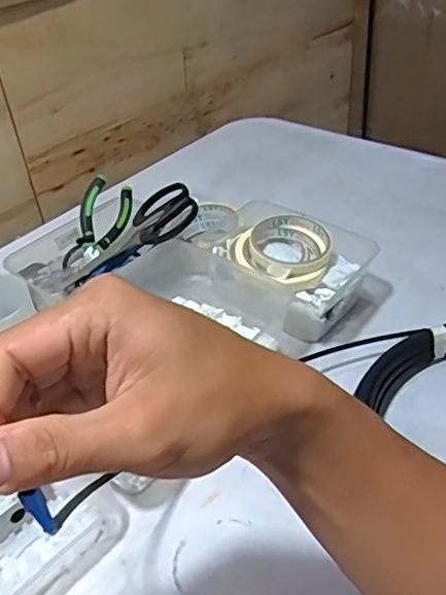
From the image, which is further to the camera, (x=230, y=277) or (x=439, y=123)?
(x=439, y=123)

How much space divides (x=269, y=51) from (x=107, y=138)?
477mm

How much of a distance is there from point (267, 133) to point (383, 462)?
2.697 feet

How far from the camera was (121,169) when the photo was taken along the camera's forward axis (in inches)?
41.29

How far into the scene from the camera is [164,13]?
39.42 inches

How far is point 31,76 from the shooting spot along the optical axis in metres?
0.861

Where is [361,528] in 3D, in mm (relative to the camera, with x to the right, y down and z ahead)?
(62, 104, 263)

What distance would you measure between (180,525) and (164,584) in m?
0.047

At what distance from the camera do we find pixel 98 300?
0.228m

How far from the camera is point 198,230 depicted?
0.756 meters

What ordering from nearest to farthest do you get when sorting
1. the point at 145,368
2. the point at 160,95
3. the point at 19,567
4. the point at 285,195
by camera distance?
the point at 145,368 < the point at 19,567 < the point at 285,195 < the point at 160,95

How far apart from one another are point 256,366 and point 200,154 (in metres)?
0.773

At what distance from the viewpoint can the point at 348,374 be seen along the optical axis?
58.5 cm

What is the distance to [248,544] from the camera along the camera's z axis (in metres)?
0.439

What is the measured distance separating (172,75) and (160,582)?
2.903 ft

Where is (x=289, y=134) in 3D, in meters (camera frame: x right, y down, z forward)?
(0.112, -0.273, 0.981)

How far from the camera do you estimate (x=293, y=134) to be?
980 millimetres

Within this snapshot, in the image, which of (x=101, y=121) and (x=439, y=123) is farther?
(x=439, y=123)

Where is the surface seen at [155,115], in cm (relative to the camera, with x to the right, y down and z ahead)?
(-12.2, -32.7, 106.8)

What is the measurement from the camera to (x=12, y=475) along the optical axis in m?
0.202

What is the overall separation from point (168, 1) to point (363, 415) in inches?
36.56

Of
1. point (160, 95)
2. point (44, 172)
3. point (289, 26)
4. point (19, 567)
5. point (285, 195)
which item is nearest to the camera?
point (19, 567)

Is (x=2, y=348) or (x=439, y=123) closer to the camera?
(x=2, y=348)
